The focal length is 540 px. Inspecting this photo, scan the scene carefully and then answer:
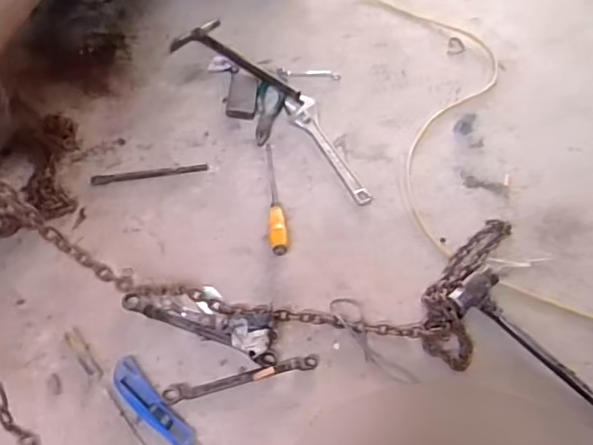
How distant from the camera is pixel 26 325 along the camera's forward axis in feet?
2.579

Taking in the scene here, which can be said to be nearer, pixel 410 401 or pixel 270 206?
pixel 410 401

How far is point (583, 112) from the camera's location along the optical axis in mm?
1108

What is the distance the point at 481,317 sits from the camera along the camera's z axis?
88.3 cm

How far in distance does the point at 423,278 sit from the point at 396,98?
0.454 meters

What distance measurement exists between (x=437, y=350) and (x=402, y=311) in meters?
0.081

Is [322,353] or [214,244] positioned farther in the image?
[214,244]

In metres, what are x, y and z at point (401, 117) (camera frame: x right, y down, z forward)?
(0.222, -0.222, 1.153)

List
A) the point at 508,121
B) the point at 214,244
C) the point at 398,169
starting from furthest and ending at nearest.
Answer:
1. the point at 508,121
2. the point at 398,169
3. the point at 214,244

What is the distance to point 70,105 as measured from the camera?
1058 millimetres

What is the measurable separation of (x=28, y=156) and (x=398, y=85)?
773 millimetres

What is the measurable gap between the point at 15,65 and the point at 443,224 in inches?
35.99

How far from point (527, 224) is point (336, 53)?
1.885ft

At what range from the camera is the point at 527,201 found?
103.1 centimetres

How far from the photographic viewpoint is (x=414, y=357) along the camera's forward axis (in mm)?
844

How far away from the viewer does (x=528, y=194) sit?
1.038m

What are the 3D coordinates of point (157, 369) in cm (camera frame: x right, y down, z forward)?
(-20.0, 21.2, 77.8)

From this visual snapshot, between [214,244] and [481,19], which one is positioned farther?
[481,19]

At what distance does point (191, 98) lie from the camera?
3.665ft

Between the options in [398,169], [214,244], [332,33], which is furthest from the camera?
[332,33]

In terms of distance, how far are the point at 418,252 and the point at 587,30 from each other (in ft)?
2.864

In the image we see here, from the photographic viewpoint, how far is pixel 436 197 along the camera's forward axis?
1.037 meters

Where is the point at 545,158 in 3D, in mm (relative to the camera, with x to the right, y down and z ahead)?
(490, -125, 1067)
